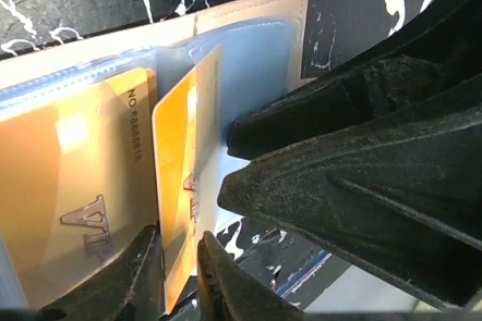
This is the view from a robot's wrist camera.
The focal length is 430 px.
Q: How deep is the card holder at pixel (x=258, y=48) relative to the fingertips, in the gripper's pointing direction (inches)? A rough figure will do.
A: 2 in
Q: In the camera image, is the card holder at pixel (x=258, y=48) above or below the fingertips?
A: above
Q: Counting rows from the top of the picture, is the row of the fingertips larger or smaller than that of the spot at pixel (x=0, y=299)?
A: smaller
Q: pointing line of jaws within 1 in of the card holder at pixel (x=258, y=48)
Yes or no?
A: no
